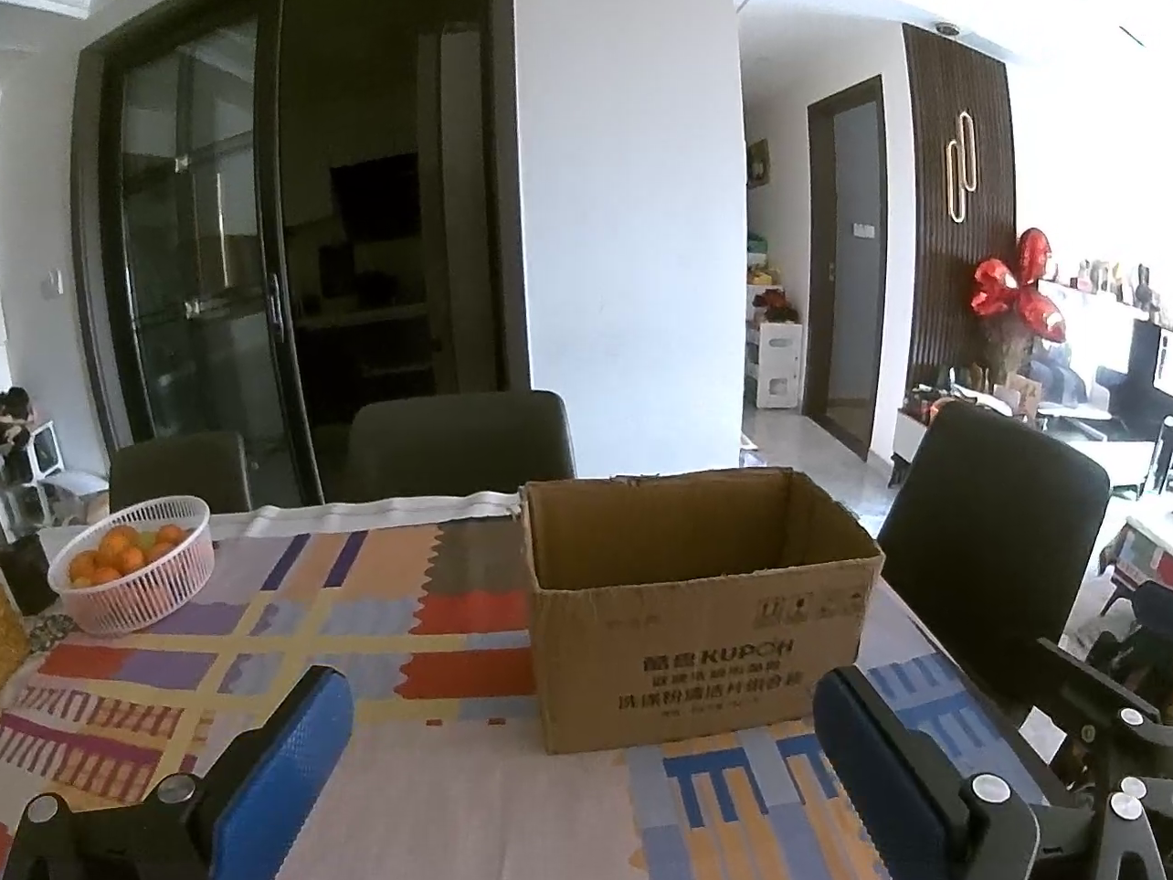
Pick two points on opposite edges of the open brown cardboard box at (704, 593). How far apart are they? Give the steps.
Physical span ≈ 20.6 cm
Edges: (696, 471), (715, 735)
Apparent span = sqrt((715 - 696)^2 + (735 - 471)^2) = 265 px
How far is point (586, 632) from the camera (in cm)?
32.5
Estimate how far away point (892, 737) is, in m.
0.08
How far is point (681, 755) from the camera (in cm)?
37.5
